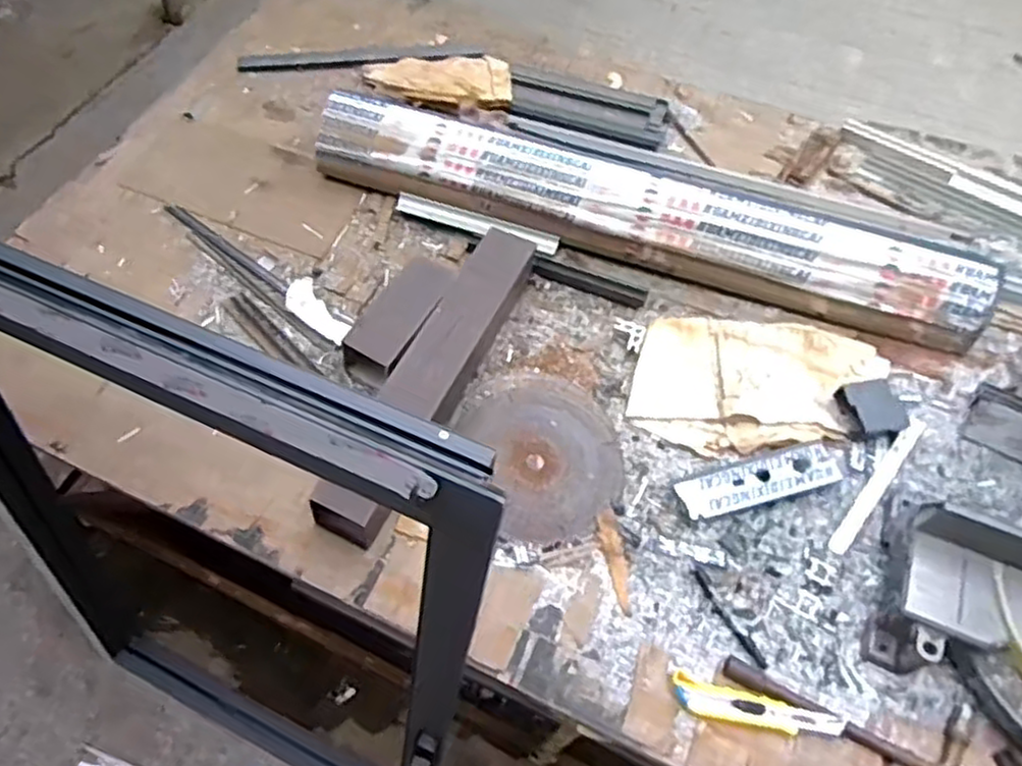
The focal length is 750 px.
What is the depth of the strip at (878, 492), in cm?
98.4
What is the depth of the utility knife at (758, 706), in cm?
83.7
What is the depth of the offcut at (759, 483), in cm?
98.7
